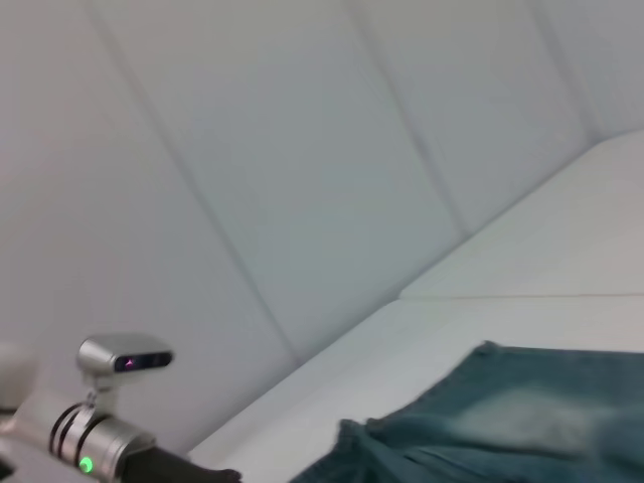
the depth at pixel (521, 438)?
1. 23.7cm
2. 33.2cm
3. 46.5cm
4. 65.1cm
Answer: 3
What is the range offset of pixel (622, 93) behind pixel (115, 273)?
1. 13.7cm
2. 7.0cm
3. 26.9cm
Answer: 3
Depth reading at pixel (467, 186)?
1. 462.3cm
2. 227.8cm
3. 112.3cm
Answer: 3
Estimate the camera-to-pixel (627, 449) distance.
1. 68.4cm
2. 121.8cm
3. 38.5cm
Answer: 3
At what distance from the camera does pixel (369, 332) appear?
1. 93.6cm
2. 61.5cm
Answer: 1
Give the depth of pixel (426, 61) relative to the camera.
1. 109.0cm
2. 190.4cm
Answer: 1
